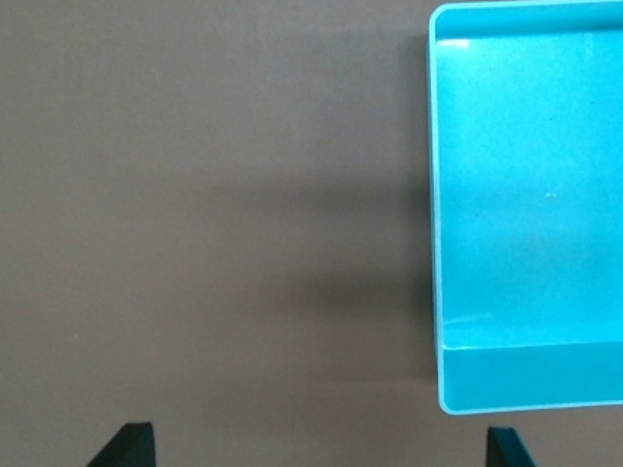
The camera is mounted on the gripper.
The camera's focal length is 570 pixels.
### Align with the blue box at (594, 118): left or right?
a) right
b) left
a

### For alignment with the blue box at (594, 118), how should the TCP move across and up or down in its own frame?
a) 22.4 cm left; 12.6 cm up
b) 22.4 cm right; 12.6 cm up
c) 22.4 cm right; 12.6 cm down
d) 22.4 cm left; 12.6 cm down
b

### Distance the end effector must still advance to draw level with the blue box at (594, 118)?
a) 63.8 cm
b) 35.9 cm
b

